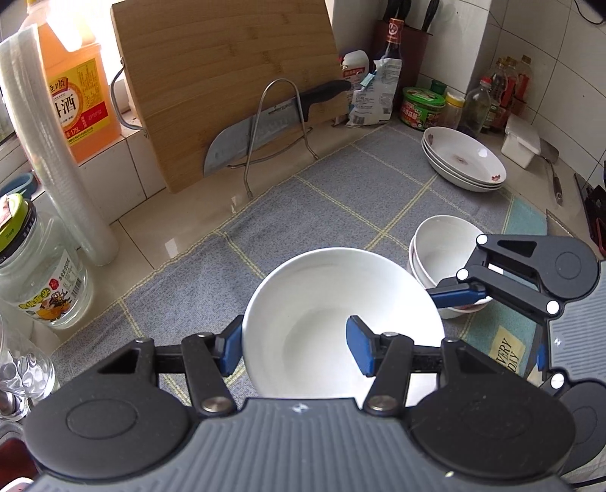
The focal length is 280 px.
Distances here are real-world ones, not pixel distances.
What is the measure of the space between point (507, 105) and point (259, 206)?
30.86 inches

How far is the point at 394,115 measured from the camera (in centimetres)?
59.8

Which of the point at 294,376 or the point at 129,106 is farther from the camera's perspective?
the point at 129,106

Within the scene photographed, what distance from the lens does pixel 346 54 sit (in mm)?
483

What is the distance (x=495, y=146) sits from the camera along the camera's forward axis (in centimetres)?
58.8

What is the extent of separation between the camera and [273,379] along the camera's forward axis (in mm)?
136

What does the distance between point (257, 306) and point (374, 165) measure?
1.264ft

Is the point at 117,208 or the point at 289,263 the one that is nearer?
the point at 289,263

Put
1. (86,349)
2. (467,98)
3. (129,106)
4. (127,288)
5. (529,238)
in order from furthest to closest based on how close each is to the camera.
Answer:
(467,98)
(129,106)
(127,288)
(86,349)
(529,238)

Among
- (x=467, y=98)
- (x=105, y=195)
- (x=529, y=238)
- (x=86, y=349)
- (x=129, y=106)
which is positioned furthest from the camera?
(x=467, y=98)

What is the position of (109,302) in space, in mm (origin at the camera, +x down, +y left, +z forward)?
(56, 219, 268)

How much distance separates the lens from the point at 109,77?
29.0 cm

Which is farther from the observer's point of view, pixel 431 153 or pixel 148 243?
pixel 431 153

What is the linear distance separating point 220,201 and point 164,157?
113 mm

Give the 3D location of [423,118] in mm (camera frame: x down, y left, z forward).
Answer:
(-303, -276, 535)

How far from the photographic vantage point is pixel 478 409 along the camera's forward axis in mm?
48

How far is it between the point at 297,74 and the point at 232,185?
197mm

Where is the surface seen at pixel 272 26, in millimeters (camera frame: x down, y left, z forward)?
(-322, 39, 302)

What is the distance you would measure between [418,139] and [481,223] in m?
0.244

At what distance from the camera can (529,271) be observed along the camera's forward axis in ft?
0.379

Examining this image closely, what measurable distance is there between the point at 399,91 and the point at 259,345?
0.651 metres

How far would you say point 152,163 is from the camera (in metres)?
0.347

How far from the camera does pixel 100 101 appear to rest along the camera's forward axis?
23.7cm
